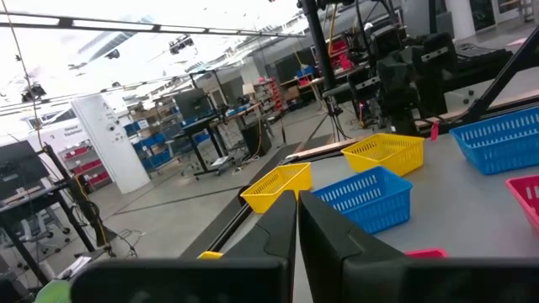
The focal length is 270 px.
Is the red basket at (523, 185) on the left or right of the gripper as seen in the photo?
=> Right.
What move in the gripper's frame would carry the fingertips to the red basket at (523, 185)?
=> Right 11.5 inches, down 3.6 inches, forward 7.7 inches.
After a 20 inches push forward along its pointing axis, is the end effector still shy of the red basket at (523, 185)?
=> No.
